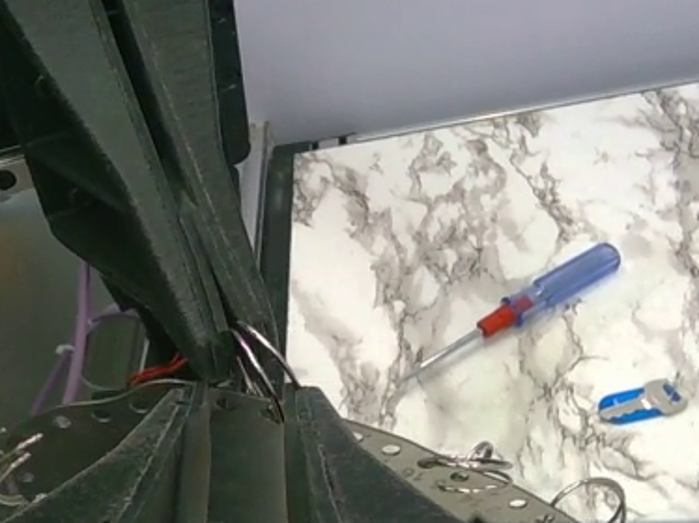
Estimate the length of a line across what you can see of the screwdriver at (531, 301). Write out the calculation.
Physical size ~ 16.9 cm
Opposite edges: (418, 365), (618, 252)
Apparent size = sqrt((618 - 418)**2 + (365 - 252)**2) = 230 px
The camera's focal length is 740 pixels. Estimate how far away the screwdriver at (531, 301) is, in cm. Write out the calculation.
Depth = focal length * physical size / apparent size = 740 * 16.9 / 230 = 54.4 cm
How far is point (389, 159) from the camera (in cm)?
70.3
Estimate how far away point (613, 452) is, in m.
0.447
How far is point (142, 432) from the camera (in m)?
0.114
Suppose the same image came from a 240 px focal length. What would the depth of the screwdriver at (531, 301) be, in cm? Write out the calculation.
Depth = focal length * physical size / apparent size = 240 * 16.9 / 230 = 17.6 cm
